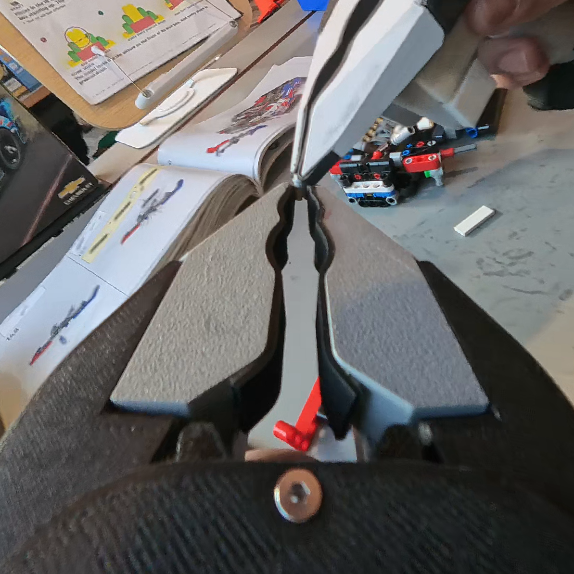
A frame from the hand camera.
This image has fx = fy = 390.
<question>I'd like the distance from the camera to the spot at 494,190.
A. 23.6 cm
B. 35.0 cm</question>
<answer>A. 23.6 cm</answer>
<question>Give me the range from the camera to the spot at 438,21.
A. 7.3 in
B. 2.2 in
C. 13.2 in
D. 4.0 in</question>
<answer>D. 4.0 in</answer>
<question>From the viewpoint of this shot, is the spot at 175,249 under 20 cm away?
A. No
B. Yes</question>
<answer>A. No</answer>
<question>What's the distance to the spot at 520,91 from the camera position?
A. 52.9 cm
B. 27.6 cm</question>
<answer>B. 27.6 cm</answer>
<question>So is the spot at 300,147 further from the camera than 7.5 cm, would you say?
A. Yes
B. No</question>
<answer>A. Yes</answer>
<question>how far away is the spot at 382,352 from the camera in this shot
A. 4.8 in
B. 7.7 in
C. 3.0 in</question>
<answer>C. 3.0 in</answer>
